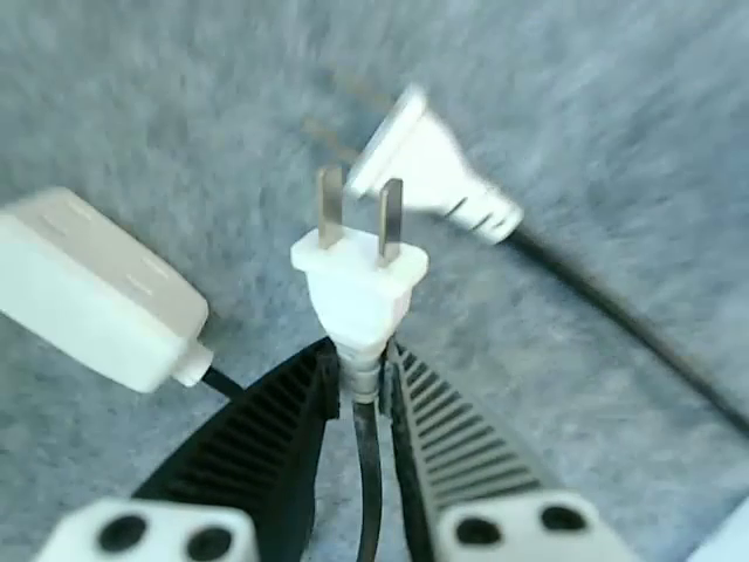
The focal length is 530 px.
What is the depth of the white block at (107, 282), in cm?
13.1
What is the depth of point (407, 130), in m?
0.121
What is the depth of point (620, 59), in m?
0.118
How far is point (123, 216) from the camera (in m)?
0.141
